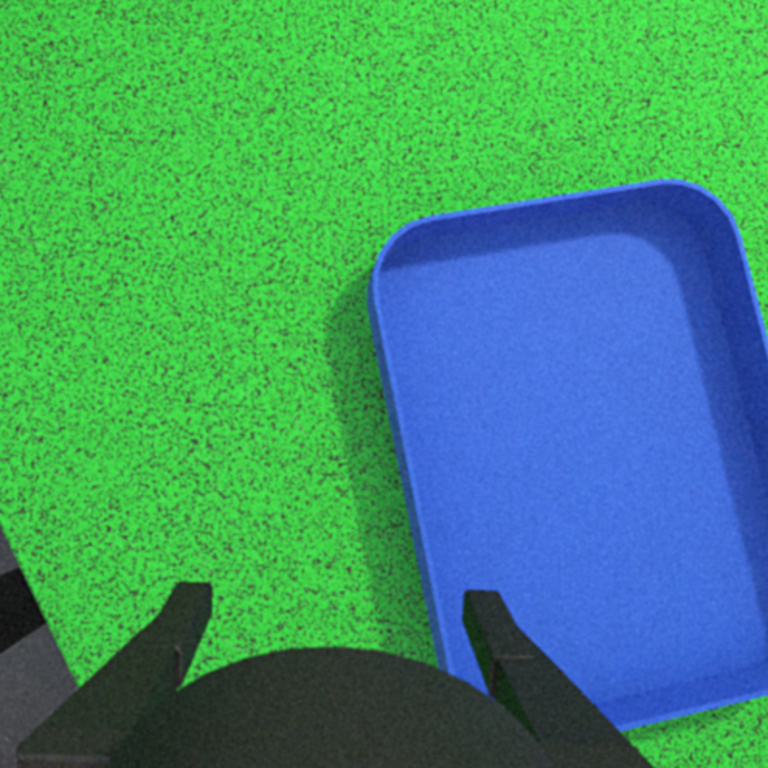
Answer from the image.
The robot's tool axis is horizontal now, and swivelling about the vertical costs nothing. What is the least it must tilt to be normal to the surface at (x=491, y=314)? 90 deg.
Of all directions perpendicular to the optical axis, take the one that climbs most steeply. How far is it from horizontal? 11 deg.
